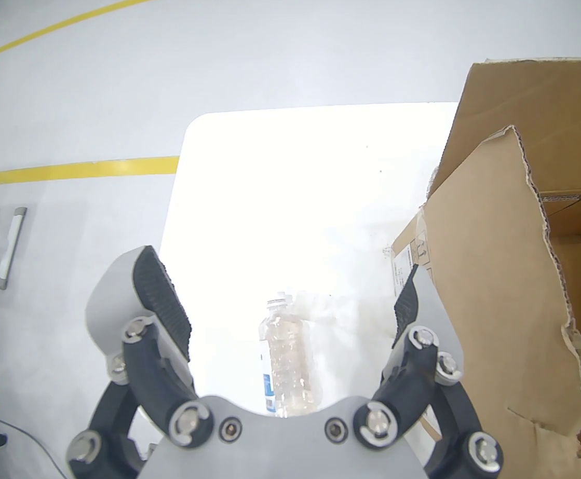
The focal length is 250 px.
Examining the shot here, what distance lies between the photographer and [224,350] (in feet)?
1.269

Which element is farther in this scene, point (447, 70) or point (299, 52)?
point (299, 52)

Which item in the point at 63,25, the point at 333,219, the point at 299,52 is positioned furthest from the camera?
the point at 63,25

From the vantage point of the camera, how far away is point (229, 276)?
0.420 meters

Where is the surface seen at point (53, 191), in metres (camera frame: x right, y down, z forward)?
(-1.367, -0.280, 1.351)

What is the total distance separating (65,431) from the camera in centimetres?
96.5

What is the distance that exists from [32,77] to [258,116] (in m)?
2.443

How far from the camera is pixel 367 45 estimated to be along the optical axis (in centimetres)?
129.4

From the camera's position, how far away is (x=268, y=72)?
1.339 m

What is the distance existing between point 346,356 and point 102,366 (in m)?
1.216

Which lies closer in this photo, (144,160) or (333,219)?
(333,219)

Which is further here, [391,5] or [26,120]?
[26,120]

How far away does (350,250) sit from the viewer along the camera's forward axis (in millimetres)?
403

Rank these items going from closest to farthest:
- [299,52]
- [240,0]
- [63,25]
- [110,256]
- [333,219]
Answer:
[333,219]
[110,256]
[299,52]
[240,0]
[63,25]

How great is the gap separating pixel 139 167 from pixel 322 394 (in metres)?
1.406

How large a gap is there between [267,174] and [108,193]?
48.59 inches

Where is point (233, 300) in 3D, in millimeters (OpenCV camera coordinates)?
(-95, 101, 408)

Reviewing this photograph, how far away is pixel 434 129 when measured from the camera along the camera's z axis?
1.434 ft

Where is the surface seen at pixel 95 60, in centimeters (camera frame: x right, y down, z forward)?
(-132.4, -122.4, 161.8)

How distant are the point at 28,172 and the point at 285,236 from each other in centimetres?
195.6

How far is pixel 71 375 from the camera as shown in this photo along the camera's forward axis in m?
1.034

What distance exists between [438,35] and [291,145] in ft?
4.559

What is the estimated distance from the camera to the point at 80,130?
144.9cm
